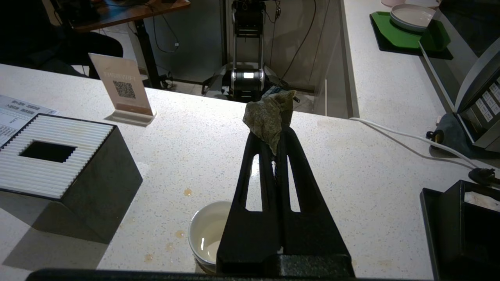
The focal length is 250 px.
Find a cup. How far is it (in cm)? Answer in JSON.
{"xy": [207, 224], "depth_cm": 36.4}
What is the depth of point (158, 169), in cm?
51.3
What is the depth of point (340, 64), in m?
1.01
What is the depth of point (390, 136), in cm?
57.0
